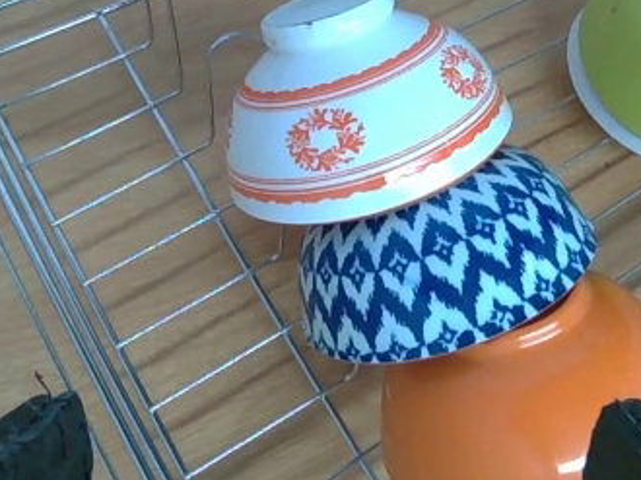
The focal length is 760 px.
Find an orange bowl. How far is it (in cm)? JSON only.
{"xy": [486, 424], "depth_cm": 23.4}
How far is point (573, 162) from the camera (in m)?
0.414
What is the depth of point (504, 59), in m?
0.433
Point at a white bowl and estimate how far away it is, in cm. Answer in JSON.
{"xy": [370, 107], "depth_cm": 24.2}
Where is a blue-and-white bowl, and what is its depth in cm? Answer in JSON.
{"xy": [439, 274], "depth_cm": 24.1}
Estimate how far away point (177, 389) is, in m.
0.330
